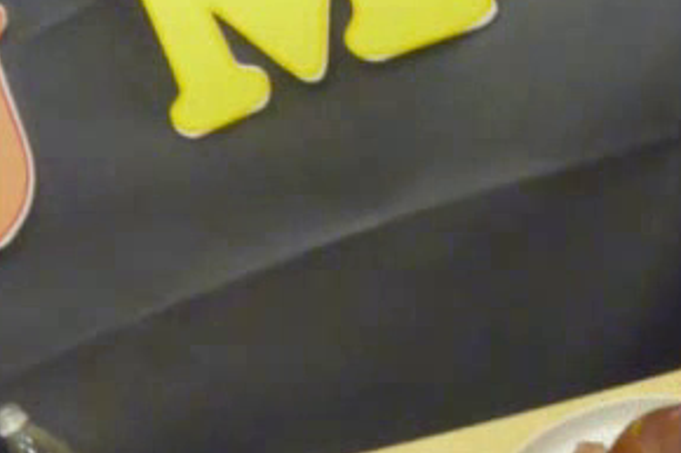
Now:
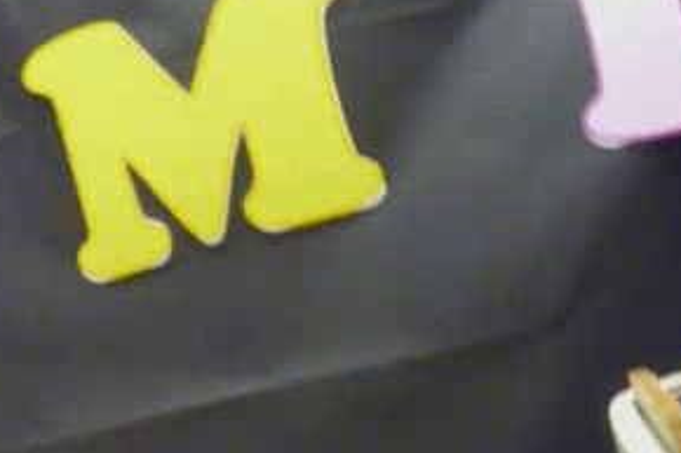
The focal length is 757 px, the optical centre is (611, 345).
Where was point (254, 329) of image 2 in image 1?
[363, 167]
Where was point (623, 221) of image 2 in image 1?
out of view
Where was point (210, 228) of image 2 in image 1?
[309, 65]
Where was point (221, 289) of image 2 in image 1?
[324, 131]
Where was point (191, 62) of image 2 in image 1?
out of view
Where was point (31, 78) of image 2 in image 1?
out of view
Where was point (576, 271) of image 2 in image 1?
out of view
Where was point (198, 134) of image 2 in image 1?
out of view
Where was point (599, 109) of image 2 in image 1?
out of view
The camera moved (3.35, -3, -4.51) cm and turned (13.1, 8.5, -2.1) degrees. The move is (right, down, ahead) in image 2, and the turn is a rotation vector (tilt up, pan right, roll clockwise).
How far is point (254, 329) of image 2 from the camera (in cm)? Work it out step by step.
In image 1: (363, 167)
Lens distortion: too large to triangulate
Estimated depth: about 72.6 cm
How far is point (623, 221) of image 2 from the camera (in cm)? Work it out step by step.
In image 1: out of view, so can't triangulate
Estimated depth: about 77.5 cm
